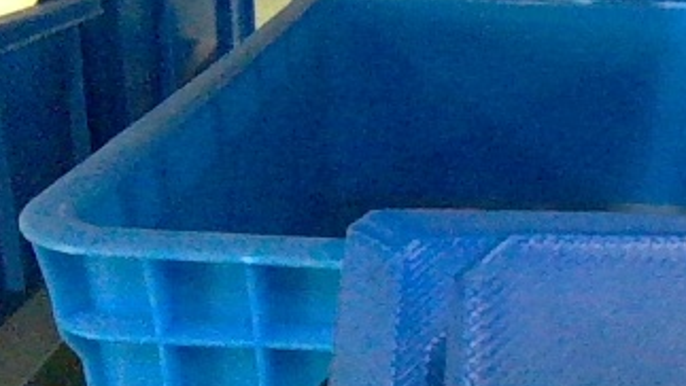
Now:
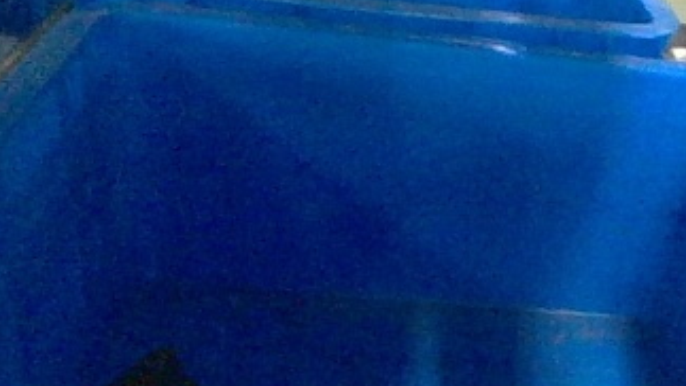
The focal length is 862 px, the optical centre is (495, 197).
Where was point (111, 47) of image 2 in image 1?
[327, 13]
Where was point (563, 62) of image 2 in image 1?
[623, 4]
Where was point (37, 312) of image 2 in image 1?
[297, 153]
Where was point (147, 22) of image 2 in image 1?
out of view
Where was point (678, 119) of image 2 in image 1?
out of view
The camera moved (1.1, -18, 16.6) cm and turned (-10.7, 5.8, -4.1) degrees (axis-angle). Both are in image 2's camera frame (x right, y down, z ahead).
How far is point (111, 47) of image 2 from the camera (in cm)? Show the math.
Match in image 1: (327, 13)
Lens distortion: small
With the camera's turn undone = (327, 13) rotated by (10.7, -5.8, 4.1) degrees = (241, -188)
Parallax in y = -188 − 47 = -235 px
Pixels from centre = -188 − 197 = -385 px
Depth = (focal length × move down − pixels from centre × move ahead) / parallax = (862 × (-18) − (-385) × 16.6) / (-235) = (-15516 − (-6391)) / (-235) = -9125 / (-235) = 38.8 cm
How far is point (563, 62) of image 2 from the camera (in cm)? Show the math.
Match in image 1: (623, 4)
Lens distortion: small
With the camera's turn undone = (623, 4) rotated by (10.7, -5.8, 4.1) degrees = (560, -164)
Parallax in y = -164 − 62 = -226 px
Pixels from centre = -164 − 197 = -361 px
Depth = (focal length × move down − pixels from centre × move ahead) / parallax = (862 × (-18) − (-361) × 16.6) / (-226) = (-15516 − (-5992.6)) / (-226) = -9523.4 / (-226) = 42.1 cm
